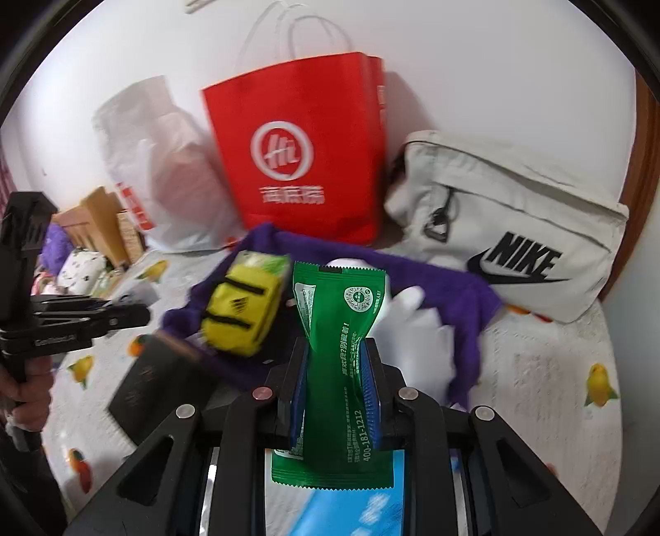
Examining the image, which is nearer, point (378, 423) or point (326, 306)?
point (378, 423)

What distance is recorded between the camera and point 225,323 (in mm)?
258

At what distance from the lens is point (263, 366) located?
0.25 meters

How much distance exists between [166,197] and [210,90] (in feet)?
0.57

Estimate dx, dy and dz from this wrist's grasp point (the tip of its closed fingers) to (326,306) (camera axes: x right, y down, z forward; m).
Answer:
(-0.006, -0.023, 0.002)

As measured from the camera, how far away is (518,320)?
0.856ft

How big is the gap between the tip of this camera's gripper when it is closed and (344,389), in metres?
0.03

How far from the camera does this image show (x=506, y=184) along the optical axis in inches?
8.52

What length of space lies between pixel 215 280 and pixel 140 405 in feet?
0.65

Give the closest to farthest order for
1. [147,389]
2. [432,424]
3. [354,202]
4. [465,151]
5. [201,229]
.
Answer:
1. [432,424]
2. [147,389]
3. [465,151]
4. [354,202]
5. [201,229]

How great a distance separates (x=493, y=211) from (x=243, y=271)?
293 mm

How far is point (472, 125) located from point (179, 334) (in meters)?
0.50

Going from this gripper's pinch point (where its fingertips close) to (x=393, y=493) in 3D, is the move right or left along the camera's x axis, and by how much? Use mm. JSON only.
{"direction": "right", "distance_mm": 36}

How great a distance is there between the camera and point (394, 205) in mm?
321

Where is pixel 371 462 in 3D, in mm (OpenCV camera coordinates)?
(16, 82, 92)

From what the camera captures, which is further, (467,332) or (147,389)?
(467,332)

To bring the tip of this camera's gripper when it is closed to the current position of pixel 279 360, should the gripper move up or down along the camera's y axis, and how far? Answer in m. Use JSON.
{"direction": "down", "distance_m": 0.049}

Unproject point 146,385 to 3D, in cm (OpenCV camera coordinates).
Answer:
(-18.1, 10.1, 17.8)

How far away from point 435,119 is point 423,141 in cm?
11.6

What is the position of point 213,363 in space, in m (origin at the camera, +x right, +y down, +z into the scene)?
(-0.122, 0.083, 0.225)

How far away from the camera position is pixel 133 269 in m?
0.42

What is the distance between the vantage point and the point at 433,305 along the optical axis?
0.939 feet

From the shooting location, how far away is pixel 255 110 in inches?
10.11

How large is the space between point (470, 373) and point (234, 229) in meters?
0.42

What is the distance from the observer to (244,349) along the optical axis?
0.805ft

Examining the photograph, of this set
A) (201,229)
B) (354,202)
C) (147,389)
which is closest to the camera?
(147,389)

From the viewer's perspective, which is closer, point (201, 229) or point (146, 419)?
point (146, 419)
